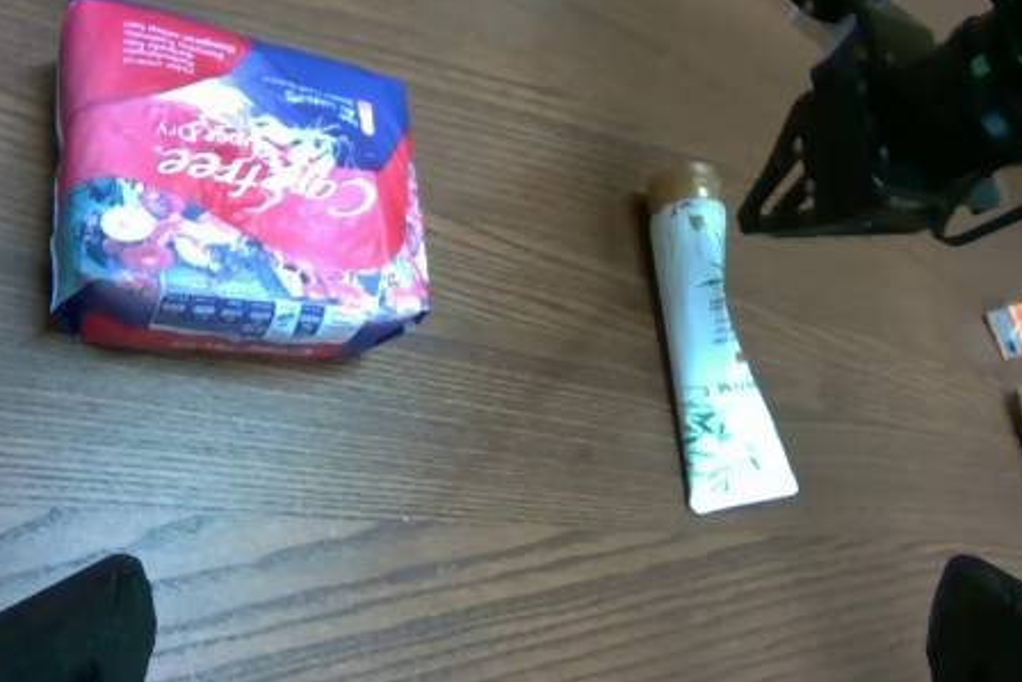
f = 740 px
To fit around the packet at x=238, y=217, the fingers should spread 12.6 centimetres.
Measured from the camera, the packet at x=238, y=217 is 25.8 centimetres away.
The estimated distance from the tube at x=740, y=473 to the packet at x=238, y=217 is 30.3 centimetres.
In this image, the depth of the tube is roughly 42.5 centimetres.
